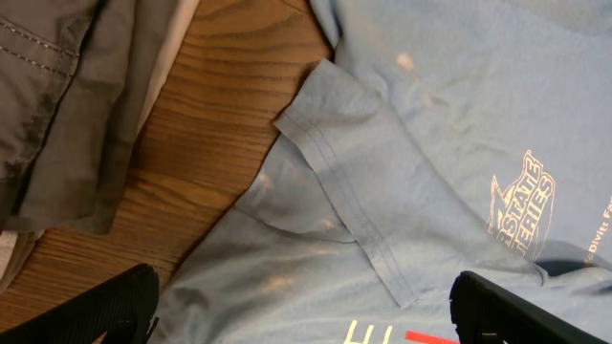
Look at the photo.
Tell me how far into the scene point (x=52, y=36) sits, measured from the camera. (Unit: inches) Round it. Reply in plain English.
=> That's 5 in.
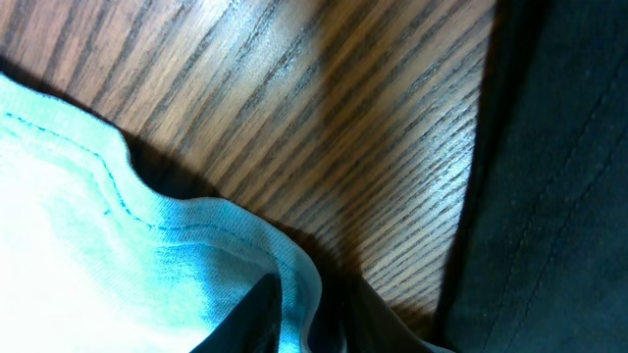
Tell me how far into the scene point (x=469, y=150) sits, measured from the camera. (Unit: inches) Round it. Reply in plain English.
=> That's 3 in.
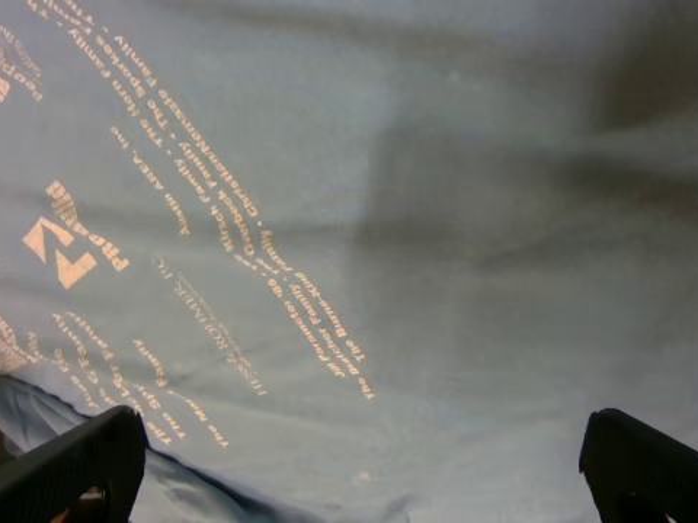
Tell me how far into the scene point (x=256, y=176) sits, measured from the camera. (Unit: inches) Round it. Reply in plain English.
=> That's 7 in.
